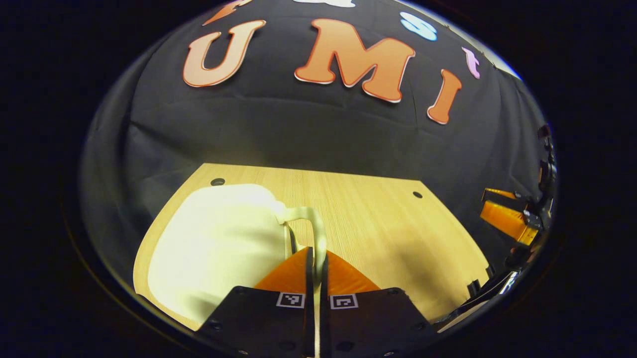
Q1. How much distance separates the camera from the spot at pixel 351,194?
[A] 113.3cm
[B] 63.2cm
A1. [B]

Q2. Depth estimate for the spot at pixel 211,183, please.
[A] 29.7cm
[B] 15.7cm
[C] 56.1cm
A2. [C]

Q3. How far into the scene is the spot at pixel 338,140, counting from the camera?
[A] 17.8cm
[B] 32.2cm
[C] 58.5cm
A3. [C]

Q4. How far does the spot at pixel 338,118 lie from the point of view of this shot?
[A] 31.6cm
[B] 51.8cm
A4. [B]

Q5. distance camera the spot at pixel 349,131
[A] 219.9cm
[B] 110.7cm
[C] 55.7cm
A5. [C]

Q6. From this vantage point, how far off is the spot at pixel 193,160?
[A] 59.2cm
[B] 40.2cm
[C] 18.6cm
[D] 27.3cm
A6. [A]

